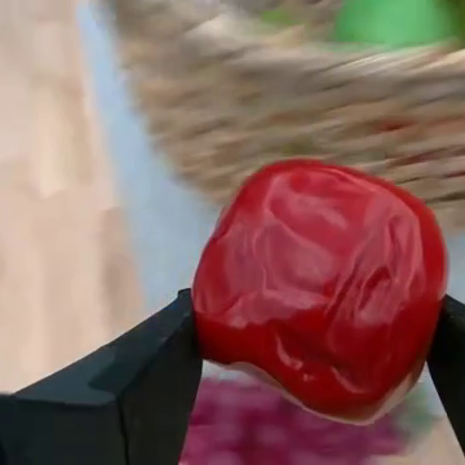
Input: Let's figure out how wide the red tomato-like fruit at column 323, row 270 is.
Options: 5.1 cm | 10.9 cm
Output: 5.1 cm
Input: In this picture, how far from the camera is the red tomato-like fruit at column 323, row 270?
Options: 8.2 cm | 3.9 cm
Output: 8.2 cm
